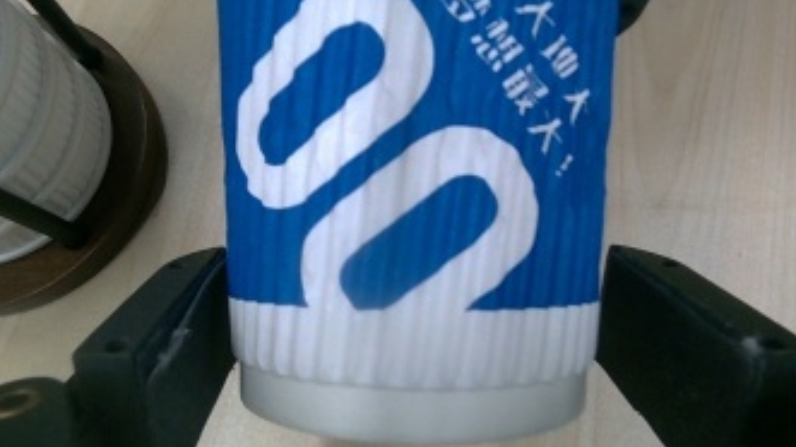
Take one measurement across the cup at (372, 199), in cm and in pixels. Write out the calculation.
True size ≈ 4.5 cm
Edge pixels: (227, 199), (604, 199)
Size in pixels = 604 − 227 = 377 px
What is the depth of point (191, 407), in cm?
8.6
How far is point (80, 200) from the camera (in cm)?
16.1
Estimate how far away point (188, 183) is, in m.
0.179
